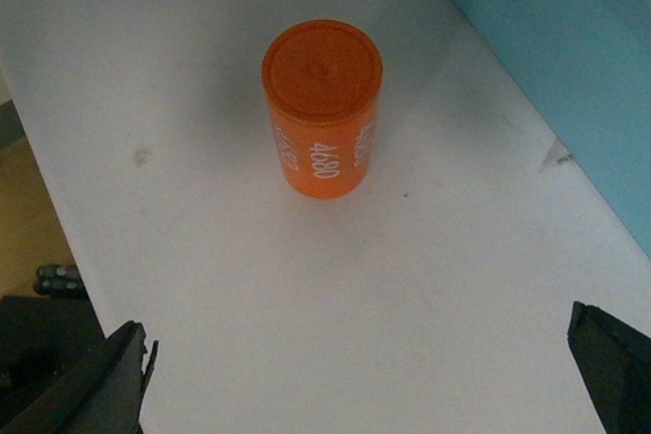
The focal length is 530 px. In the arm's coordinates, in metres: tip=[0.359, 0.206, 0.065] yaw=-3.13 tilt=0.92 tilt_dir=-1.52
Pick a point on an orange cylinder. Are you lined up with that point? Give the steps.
Orange cylinder: pixel (321, 70)
Spot straight below the gripper: (324, 382)
Error right in the image ~ -0.002 m
Error up in the image ~ 0.104 m
Image right, in the arm's axes = (cos(yaw), sin(yaw)) = (cos(-3.13), sin(-3.13)) = (-1.000, -0.012)
Image up, in the arm's axes = (-sin(yaw), cos(yaw)) = (0.012, -1.000)
Move = error right * image right + error up * image up = -0.002 * (-1.000, -0.012) + 0.104 * (0.012, -1.000) = (0.003, -0.104) m
Goal = tip + move = (0.359, 0.206) + (0.003, -0.104) = (0.362, 0.102) m
Distance to move = sqrt(0.003**2 + (-0.104)**2) = 0.104 m
Lined up (within 0.02 m)? 0.104 >= 0.02, so no
